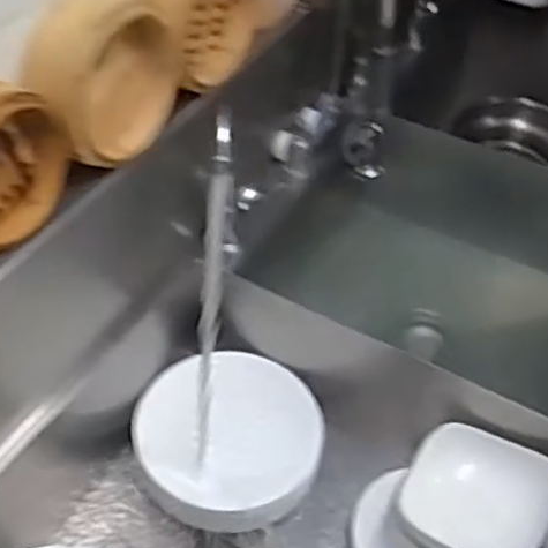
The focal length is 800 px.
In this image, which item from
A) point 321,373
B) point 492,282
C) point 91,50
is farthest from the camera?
point 492,282

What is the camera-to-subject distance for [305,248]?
133.8cm

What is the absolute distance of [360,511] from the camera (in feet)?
3.258

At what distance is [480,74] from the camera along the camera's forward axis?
158.0cm

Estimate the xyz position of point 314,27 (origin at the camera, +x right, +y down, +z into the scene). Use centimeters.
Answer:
(5.3, -33.6, 109.9)

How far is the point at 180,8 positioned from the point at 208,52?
10.5cm

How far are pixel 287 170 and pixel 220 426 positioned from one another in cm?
40.5

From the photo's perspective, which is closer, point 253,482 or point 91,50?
point 91,50

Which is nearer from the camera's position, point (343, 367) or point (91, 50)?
point (91, 50)

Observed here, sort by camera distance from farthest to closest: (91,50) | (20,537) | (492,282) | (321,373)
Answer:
(492,282) → (321,373) → (20,537) → (91,50)

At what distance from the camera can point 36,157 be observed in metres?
0.735

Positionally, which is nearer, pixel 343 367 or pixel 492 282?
pixel 343 367

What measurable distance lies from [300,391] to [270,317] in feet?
0.338

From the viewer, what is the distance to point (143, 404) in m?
0.976

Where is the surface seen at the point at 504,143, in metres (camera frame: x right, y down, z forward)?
(0.424, -0.242, 1.532)

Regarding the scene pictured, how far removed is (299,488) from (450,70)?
3.088ft

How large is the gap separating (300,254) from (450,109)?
20.56 inches

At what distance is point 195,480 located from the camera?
944mm

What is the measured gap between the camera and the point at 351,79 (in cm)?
126.4

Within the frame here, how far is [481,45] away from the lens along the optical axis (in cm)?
154.1

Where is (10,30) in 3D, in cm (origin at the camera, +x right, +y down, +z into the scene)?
(-23.1, -21.4, 68.5)

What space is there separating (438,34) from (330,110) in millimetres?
453

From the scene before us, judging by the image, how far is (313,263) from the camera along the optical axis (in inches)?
52.94
